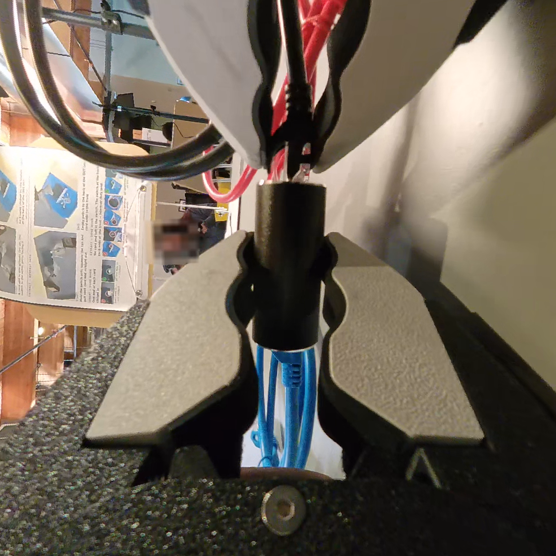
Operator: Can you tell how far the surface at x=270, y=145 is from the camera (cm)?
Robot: 10.8 cm
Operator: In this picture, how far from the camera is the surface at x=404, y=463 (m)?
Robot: 0.065 m
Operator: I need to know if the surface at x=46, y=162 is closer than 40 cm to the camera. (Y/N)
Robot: N
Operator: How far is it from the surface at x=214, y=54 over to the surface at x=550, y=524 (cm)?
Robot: 10.4 cm
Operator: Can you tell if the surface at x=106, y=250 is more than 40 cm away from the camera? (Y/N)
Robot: Y
